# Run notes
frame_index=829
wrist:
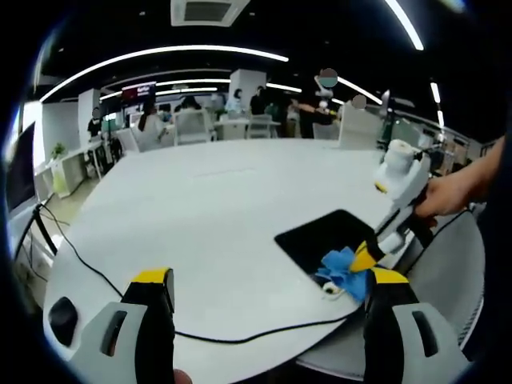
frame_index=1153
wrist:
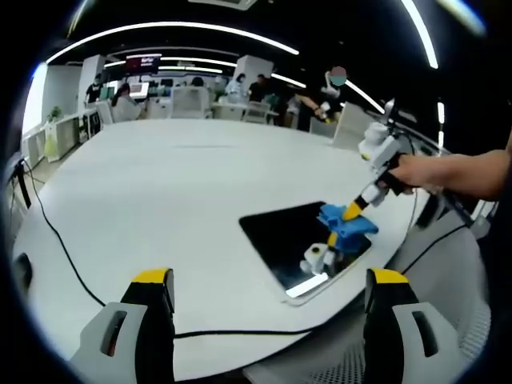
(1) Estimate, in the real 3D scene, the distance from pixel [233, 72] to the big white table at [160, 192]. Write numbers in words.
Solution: three hundred ninety-one centimetres
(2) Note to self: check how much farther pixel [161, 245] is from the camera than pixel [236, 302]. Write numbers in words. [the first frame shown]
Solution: seven centimetres
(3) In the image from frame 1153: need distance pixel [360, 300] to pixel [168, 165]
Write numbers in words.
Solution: forty-nine centimetres
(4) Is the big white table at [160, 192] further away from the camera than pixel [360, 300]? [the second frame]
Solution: yep
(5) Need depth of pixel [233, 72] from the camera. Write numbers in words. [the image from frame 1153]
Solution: three hundred three centimetres
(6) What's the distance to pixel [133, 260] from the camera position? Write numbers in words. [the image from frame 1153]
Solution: sixteen centimetres
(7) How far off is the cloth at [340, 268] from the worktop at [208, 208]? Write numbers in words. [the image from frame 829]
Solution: thirty-two centimetres
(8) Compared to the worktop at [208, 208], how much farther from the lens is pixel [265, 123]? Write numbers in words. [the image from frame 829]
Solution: two hundred fifty-one centimetres
